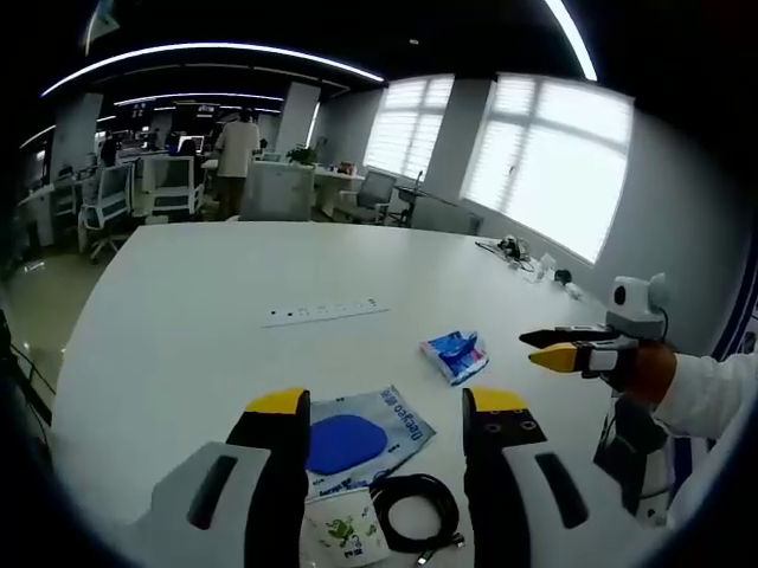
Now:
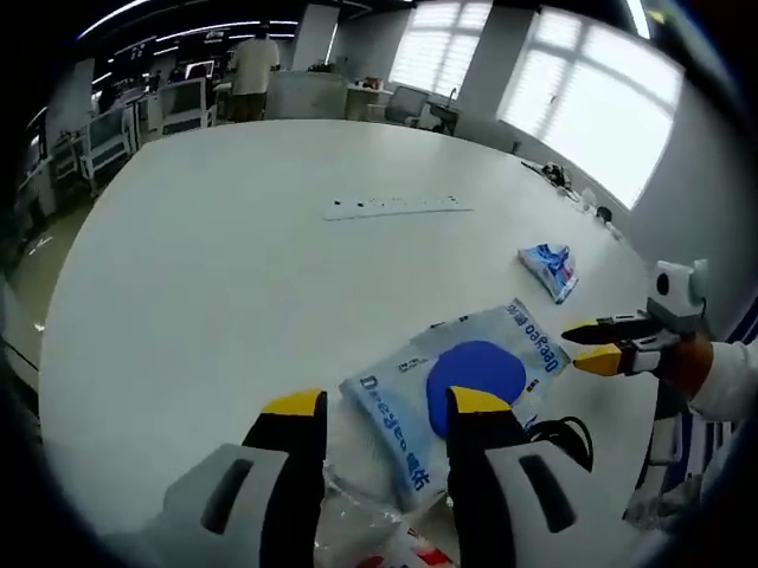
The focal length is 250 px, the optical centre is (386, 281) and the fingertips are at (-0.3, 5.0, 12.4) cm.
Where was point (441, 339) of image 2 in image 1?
[318, 412]
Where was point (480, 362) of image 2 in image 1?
[346, 429]
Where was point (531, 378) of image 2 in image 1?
[392, 443]
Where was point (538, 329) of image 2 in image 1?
[406, 408]
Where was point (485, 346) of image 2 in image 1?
[355, 419]
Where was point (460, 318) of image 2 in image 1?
[336, 399]
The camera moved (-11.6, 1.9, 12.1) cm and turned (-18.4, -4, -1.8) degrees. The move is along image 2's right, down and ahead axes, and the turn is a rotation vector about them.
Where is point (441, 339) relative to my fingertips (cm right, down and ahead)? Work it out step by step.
In image 1: (318, 412)
Lens distortion: too large to triangulate
Estimated depth ≈ 20.5 cm
Right of the camera ≈ 4.6 cm
Down from the camera ≈ 4.9 cm
From the fingertips = (right, down, depth) − fingertips = (4.6, 4.9, 20.5) − (-0.3, 5.0, 12.4) = (4.9, -0.1, 8.1) cm
Between the fingers? no
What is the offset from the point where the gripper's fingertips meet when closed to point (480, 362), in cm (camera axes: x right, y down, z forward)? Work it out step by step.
In image 1: (346, 429)
Lens distortion: too large to triangulate
Estimated depth ≈ 20.0 cm
Right of the camera ≈ 8.2 cm
Down from the camera ≈ 7.1 cm
From the fingertips = (right, down, depth) − fingertips = (8.2, 7.1, 20.0) − (-0.3, 5.0, 12.4) = (8.5, 2.1, 7.6) cm
Between the fingers? no
